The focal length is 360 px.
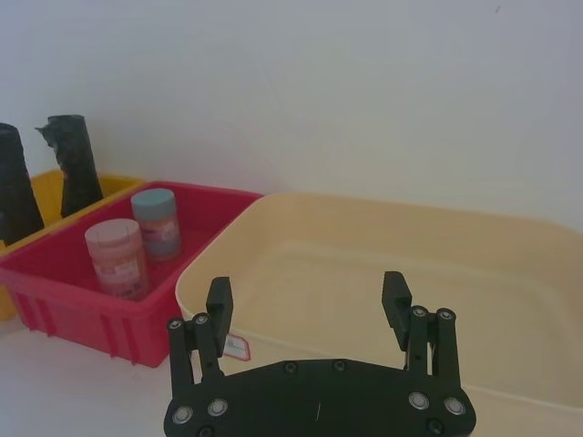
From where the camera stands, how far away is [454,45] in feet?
1.096

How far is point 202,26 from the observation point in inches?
16.13

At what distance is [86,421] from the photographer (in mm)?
265

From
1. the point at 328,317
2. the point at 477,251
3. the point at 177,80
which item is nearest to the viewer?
the point at 328,317

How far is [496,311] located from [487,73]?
229 millimetres

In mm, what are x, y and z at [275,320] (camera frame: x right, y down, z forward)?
(-17, 101, 354)

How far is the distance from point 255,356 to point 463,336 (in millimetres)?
202

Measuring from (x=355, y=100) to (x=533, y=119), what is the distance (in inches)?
6.77

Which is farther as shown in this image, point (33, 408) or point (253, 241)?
point (253, 241)

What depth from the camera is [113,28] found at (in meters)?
0.444

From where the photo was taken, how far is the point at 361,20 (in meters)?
0.354

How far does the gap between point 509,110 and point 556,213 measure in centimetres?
11.8

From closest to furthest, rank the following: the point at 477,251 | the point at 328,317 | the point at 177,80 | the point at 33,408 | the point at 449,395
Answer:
1. the point at 449,395
2. the point at 33,408
3. the point at 328,317
4. the point at 477,251
5. the point at 177,80

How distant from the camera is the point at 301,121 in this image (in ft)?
1.373

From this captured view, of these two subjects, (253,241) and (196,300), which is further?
(253,241)

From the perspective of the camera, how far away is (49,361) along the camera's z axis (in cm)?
30.9

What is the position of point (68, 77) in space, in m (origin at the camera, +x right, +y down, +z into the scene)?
(-0.313, -0.196, 0.494)

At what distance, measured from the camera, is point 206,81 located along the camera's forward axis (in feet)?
1.429

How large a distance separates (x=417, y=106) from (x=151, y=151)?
0.355 metres

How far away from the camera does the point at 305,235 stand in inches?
18.18

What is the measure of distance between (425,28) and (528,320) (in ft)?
0.957

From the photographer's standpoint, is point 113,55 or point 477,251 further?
point 113,55

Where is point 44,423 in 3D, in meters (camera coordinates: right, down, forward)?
(-0.186, 0.154, 0.265)
